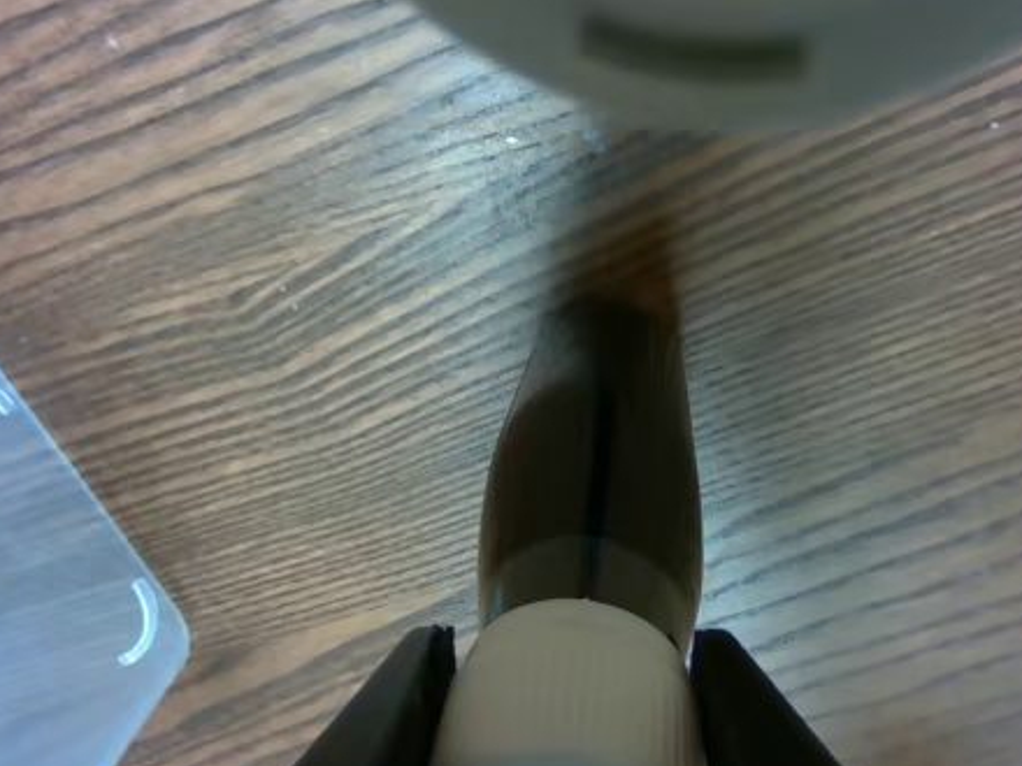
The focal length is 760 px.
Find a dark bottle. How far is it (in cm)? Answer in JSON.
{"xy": [591, 523], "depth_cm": 9.9}
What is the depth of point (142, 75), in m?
0.16
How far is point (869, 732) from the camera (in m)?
0.21
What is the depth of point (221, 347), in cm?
17.9
